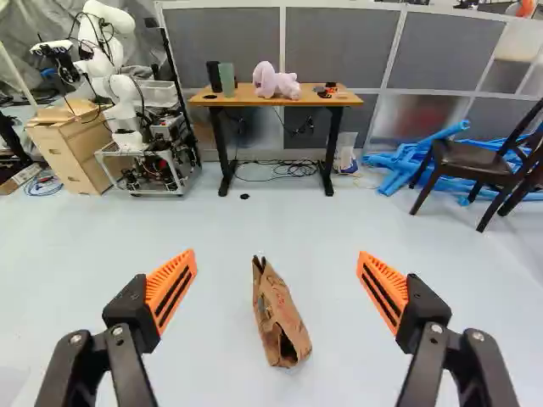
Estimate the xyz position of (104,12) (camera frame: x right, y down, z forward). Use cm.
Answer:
(-88.9, -103.1, 99.9)

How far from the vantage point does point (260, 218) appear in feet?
4.91

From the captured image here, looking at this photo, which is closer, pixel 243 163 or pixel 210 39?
pixel 210 39

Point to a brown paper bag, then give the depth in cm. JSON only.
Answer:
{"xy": [280, 318], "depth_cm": 70.8}

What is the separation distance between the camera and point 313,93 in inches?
55.20

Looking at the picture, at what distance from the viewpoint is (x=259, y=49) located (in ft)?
4.85

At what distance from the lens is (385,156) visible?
6.395 ft

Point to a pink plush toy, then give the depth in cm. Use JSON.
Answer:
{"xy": [276, 82], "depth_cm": 124.4}

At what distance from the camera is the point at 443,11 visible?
1.34 meters

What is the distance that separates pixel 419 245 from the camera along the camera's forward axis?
1299 mm

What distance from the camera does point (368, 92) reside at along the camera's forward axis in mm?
1704

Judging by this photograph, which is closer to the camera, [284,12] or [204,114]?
[284,12]

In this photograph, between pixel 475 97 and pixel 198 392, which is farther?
pixel 475 97

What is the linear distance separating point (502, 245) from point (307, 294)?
138.0 centimetres

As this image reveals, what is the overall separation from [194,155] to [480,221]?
7.459 feet

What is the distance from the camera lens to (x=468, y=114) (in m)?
1.81

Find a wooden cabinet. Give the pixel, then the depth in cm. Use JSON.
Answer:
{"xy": [72, 148], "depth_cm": 143.7}

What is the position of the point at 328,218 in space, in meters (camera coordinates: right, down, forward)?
(0.377, 0.048, 1.492)

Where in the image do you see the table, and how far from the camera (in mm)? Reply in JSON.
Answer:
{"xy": [301, 102], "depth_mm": 1255}

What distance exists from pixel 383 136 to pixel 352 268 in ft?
4.78

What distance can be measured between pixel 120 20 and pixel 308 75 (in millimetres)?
1232

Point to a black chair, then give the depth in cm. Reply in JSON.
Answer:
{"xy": [475, 162], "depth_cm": 125.2}
